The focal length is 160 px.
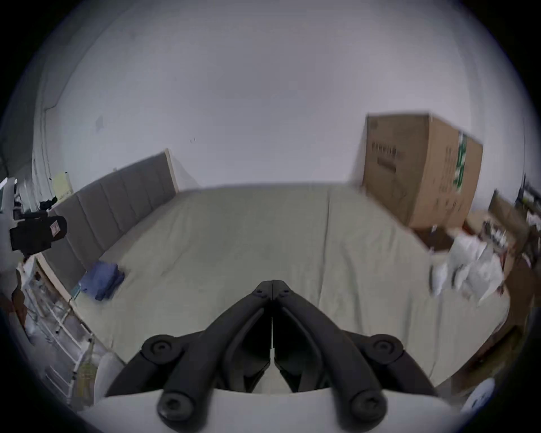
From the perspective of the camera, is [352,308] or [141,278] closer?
[352,308]

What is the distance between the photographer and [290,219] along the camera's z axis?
0.679m

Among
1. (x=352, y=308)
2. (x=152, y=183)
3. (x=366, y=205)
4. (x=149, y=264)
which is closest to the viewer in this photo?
(x=352, y=308)

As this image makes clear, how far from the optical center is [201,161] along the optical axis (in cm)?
110.3

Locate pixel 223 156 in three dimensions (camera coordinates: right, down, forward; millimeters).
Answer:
(-341, -433, 1075)

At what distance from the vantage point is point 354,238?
53.2 cm

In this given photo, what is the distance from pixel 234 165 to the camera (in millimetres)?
1103

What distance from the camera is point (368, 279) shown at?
1.217 feet

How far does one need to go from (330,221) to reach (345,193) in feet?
1.174

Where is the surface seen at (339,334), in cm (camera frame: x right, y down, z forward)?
(2.7, 4.6, 4.8)

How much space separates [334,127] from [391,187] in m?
0.531

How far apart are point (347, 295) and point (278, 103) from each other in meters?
1.066

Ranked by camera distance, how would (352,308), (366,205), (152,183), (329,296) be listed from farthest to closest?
(152,183) → (366,205) → (329,296) → (352,308)

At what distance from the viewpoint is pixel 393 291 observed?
0.319 m

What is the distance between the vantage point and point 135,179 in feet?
2.536

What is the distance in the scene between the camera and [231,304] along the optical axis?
0.354 meters

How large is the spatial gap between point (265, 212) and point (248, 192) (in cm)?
32.2

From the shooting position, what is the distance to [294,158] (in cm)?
103.8

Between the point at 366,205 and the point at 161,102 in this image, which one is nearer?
the point at 366,205

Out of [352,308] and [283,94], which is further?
[283,94]

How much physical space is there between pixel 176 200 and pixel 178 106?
0.718m

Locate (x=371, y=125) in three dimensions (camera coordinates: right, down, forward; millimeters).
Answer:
(648, -585, 791)

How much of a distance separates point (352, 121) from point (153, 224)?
4.511 ft
